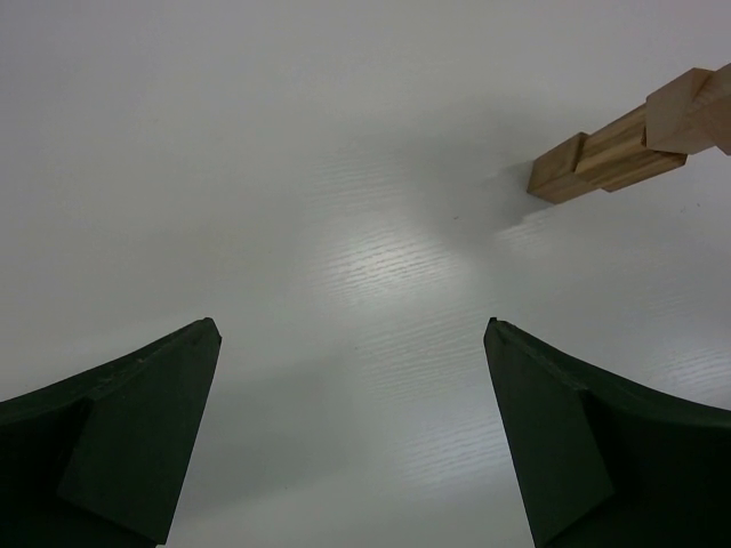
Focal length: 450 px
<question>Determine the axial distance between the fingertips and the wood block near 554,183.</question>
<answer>0.173 meters</answer>
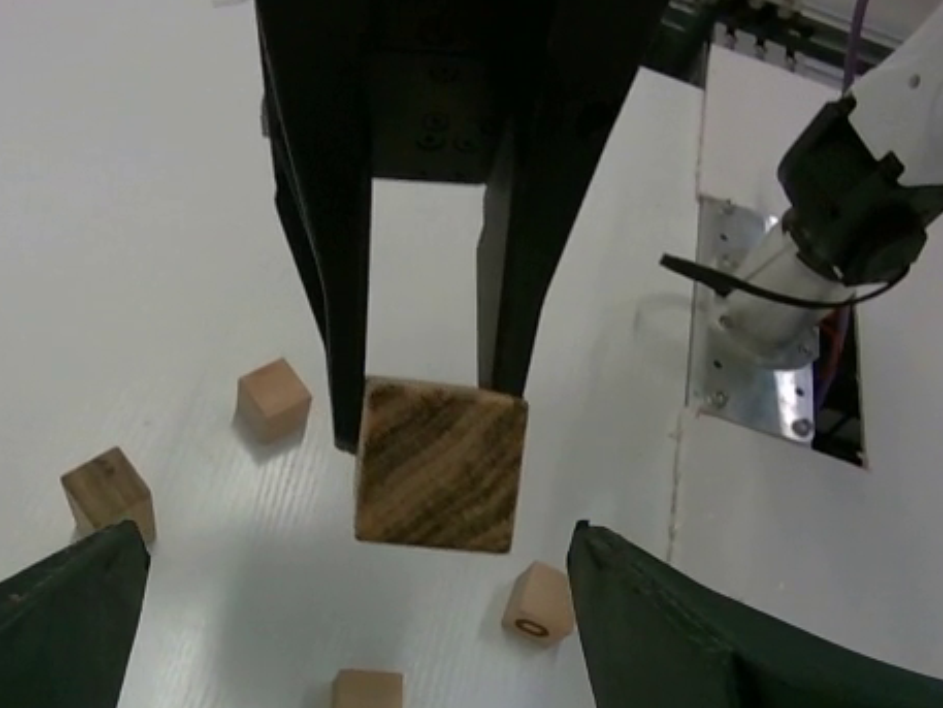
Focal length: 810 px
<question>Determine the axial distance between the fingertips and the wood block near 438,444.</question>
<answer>0.015 meters</answer>
